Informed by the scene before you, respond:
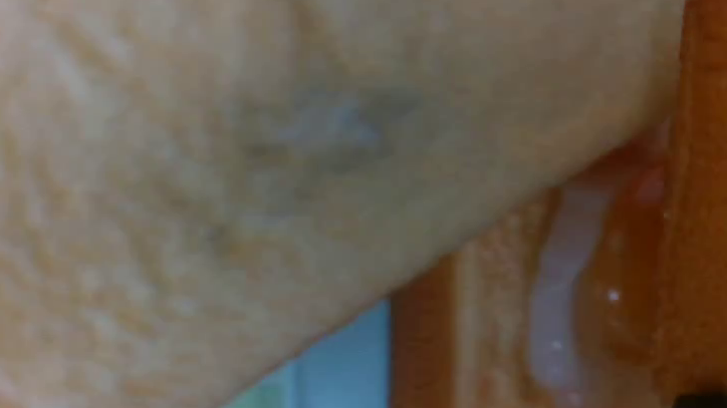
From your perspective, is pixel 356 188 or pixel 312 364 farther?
pixel 312 364

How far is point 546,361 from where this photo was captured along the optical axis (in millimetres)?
156

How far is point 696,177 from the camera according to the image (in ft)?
0.369

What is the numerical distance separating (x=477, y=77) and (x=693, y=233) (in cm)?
3.7

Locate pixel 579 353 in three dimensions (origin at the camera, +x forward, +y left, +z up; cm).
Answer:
(15.4, -3.7, -2.6)

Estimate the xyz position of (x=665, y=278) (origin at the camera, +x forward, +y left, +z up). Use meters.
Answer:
(0.117, -0.039, -0.010)

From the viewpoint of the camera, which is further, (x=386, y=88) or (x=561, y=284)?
(x=561, y=284)

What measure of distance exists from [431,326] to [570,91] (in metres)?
0.044

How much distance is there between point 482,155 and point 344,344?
42 millimetres

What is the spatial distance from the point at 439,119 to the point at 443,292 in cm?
3.3

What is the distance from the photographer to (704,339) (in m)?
0.110

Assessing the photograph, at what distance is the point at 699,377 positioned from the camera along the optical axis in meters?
0.110

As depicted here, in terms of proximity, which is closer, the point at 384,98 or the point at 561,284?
the point at 384,98

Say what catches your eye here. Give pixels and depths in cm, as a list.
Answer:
- fried egg (576, 319): 15.2 cm

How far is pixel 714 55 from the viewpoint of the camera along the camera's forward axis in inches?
4.39

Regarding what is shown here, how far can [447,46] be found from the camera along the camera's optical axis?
0.125 m

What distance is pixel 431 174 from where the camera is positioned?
0.126 meters

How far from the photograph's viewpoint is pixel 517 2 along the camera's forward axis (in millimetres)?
130
